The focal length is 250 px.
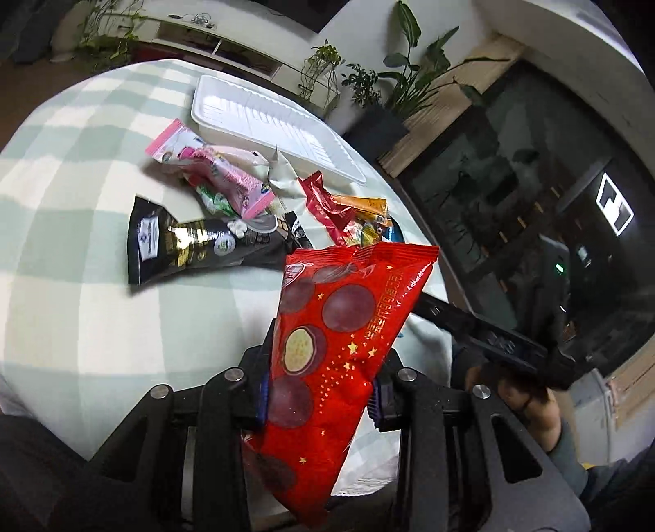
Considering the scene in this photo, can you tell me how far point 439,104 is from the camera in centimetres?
188.7

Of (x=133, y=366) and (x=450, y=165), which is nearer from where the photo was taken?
(x=133, y=366)

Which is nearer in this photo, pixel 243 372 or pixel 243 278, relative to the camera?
pixel 243 372

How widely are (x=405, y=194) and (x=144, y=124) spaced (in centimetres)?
264.6

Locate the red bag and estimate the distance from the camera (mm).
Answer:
(339, 352), 77 mm

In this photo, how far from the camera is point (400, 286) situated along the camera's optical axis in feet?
0.278

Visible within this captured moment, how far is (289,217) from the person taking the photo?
0.217 meters

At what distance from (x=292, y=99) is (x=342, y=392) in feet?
6.645

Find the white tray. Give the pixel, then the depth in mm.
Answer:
(261, 123), 351 mm

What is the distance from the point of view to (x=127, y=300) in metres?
0.113

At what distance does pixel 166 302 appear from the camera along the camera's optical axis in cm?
12.9

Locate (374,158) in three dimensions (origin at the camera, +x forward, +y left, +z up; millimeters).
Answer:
(2263, -533, 997)

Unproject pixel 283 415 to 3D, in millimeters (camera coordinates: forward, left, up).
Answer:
(70, 12, -50)

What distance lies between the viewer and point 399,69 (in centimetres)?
170.6

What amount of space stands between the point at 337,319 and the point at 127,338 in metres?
0.113

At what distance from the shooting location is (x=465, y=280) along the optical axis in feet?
6.689

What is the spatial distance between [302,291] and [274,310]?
0.276ft

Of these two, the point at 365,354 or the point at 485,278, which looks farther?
the point at 485,278

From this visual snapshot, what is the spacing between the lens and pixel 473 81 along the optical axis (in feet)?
5.453

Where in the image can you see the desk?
[82,307]
